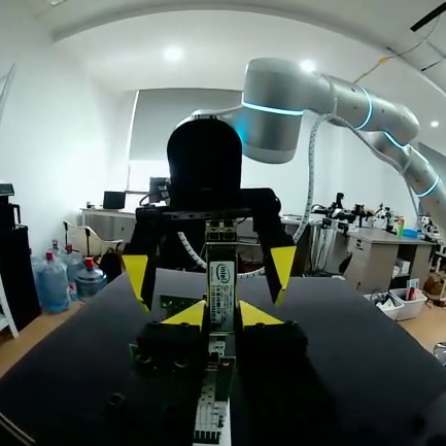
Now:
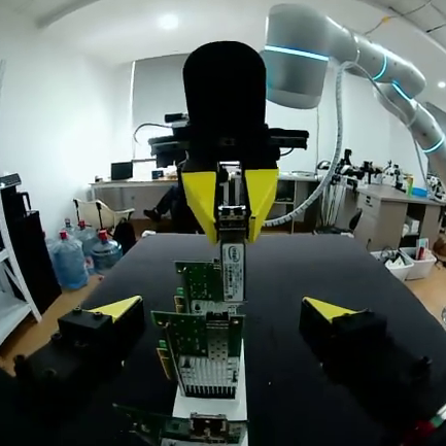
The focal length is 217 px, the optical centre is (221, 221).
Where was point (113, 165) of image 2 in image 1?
[106, 193]
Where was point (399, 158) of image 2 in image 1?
[390, 201]
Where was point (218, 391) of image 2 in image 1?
[201, 436]
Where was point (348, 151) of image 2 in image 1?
[340, 195]
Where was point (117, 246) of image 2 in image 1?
[102, 276]
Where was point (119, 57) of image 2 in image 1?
[125, 84]
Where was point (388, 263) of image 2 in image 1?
[379, 305]
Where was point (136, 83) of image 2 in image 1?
[138, 113]
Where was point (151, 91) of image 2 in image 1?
[151, 122]
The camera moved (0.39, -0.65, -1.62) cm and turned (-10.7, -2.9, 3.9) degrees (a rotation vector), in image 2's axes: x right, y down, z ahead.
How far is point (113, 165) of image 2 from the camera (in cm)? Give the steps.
Match in image 1: (106, 193)
Lens distortion: too large to triangulate
Depth ≈ 244.4 cm
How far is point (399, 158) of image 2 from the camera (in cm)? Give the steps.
Match in image 1: (390, 201)
Lens distortion: too large to triangulate
Depth ≈ 236.6 cm
